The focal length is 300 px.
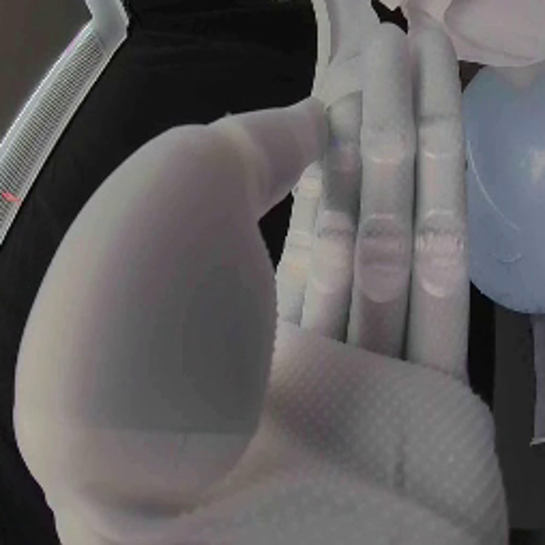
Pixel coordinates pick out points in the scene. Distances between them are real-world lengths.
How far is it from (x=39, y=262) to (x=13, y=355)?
32.5cm

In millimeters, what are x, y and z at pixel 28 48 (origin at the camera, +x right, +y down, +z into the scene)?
(-1077, -734, 829)

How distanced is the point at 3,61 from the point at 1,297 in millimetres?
840

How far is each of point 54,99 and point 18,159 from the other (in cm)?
30.1

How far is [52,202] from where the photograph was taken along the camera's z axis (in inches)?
41.36

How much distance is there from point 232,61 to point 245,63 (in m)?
0.065

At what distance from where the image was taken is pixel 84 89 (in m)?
1.191

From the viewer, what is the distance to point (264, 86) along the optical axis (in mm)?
966

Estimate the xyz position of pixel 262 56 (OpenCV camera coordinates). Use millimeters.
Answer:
(-28, -671, 1010)

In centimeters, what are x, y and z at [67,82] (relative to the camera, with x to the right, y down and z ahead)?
(-102.2, -71.1, 108.5)

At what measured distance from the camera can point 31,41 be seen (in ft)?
2.708

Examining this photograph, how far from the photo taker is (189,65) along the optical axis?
3.564 ft

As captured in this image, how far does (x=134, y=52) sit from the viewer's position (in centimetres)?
122.1

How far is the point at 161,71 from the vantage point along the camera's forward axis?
1.118m

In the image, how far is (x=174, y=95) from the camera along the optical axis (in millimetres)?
1056

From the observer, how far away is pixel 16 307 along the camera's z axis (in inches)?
36.95
